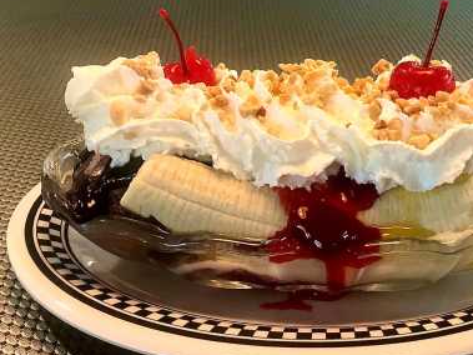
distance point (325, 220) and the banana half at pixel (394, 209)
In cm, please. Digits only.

2.8

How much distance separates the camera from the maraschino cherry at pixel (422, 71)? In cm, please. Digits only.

46.3

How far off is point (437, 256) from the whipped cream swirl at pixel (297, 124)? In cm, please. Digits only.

8.0

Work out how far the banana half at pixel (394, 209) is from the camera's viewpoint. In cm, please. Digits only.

42.2

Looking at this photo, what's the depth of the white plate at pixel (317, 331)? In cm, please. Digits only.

39.0

